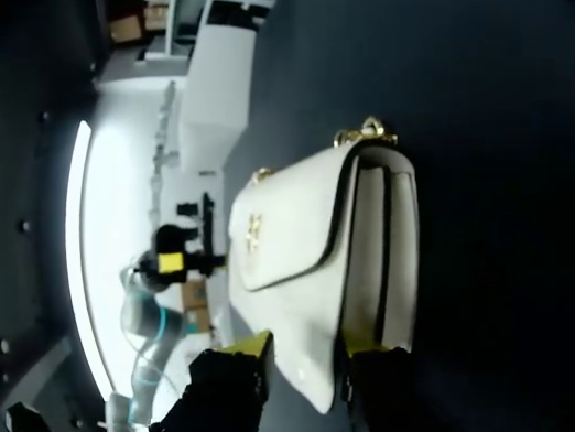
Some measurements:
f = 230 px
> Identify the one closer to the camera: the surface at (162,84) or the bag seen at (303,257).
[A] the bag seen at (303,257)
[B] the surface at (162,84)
A
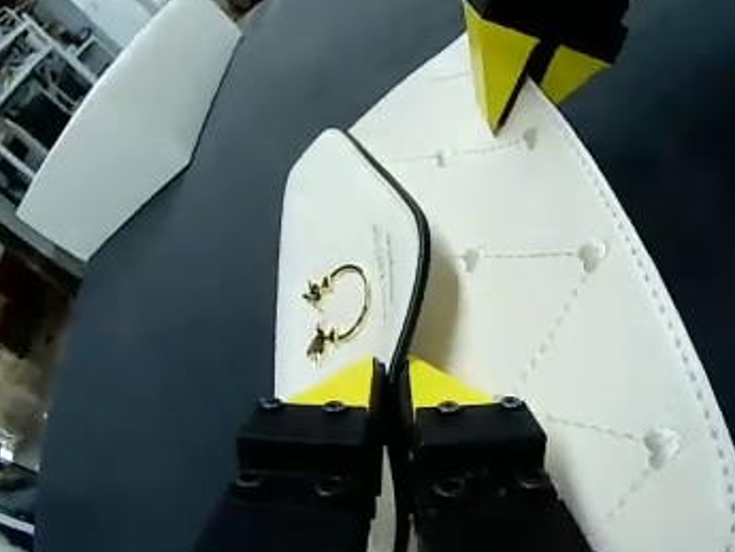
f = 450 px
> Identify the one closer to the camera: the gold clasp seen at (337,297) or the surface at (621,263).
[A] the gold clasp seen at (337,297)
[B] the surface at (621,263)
B
